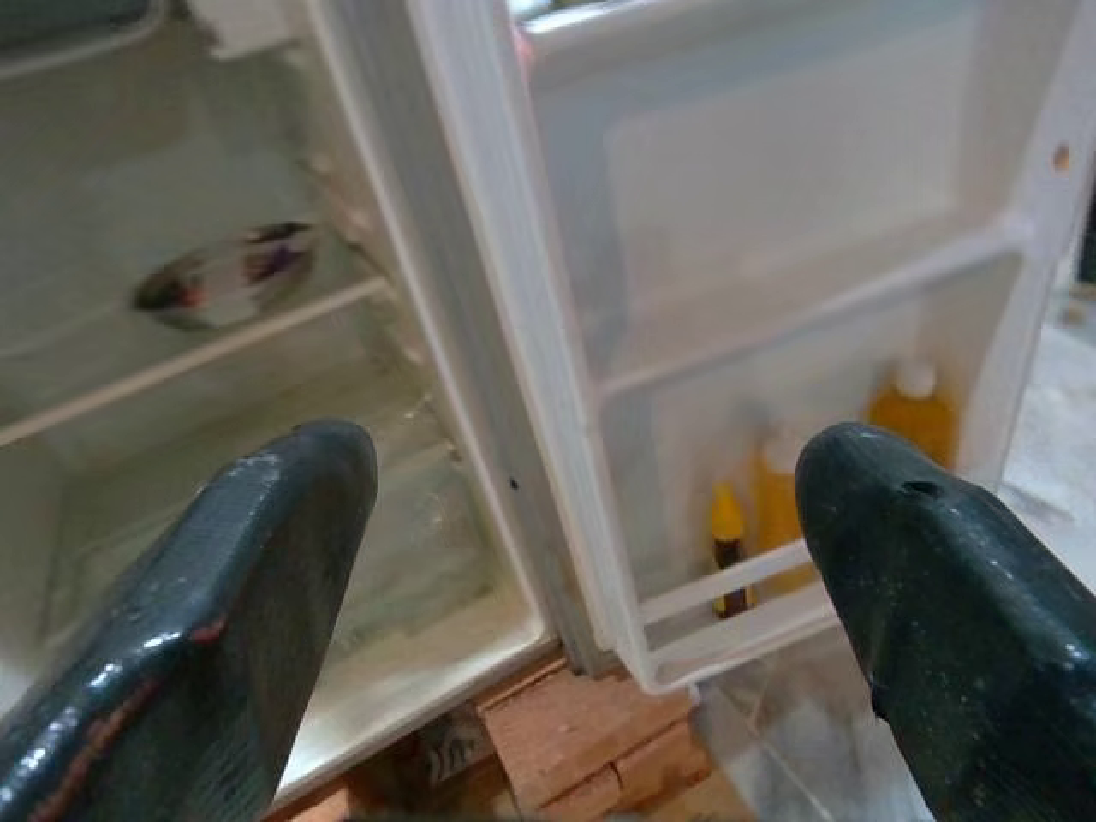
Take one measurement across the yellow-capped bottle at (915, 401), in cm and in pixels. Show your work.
Physical size ≈ 6.4 cm
Edge pixels: (889, 385), (956, 426)
Size in the image = √((956 - 889)² + (426 - 385)²) = 79 px
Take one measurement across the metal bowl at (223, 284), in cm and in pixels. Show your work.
Physical size ≈ 15.7 cm
Edge pixels: (150, 313), (316, 249)
Size in the image = √((316 - 150)² + (313 - 249)²) = 178 px
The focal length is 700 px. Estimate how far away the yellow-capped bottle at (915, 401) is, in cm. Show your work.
Distance = focal length · physical size / size in the image = 700 · 6.4 / 79 = 56.7 cm
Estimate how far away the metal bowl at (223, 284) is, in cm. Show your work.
Distance = focal length · physical size / size in the image = 700 · 15.7 / 178 = 61.7 cm
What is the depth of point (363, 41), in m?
0.336
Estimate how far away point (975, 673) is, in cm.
6.5
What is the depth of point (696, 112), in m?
0.388
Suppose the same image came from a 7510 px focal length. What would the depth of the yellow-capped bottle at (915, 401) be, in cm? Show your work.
Distance = focal length · physical size / size in the image = 7510 · 6.4 / 79 = 608.4 cm
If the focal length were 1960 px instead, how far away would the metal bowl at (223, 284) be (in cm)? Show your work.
Distance = focal length · physical size / size in the image = 1960 · 15.7 / 178 = 172.9 cm
